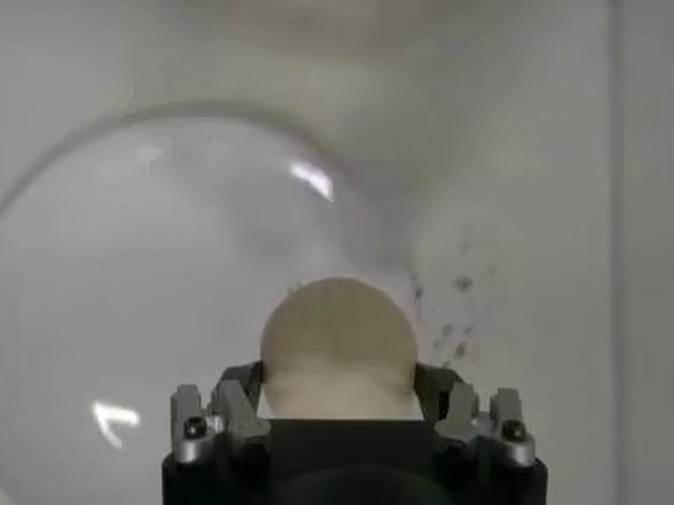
<question>How far does the surface at 91,109 sit from the plate located at 135,311?</question>
<answer>0.164 meters</answer>
<question>How far does the surface at 275,300 sit from the surface at 588,185?</question>
<answer>0.331 meters</answer>
<question>How far does the surface at 573,46 sit from the surface at 567,460?</question>
<answer>0.405 meters</answer>
<question>How far does the surface at 27,426 sit from the surface at 538,407?</question>
<answer>0.427 meters</answer>
